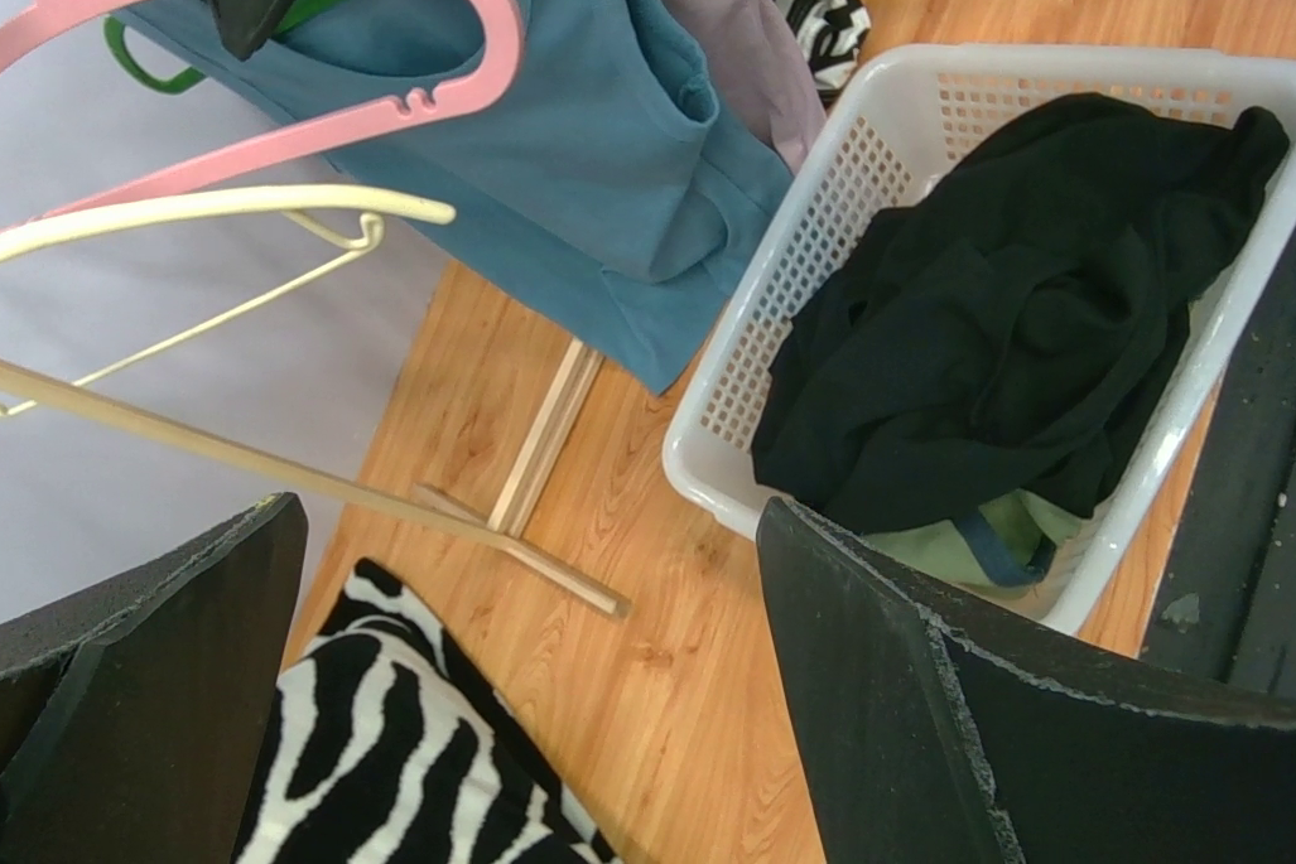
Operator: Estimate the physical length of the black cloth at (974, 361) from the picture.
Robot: 290 millimetres
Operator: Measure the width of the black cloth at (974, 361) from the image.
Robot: 202 millimetres
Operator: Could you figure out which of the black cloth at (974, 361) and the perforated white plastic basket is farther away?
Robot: the perforated white plastic basket
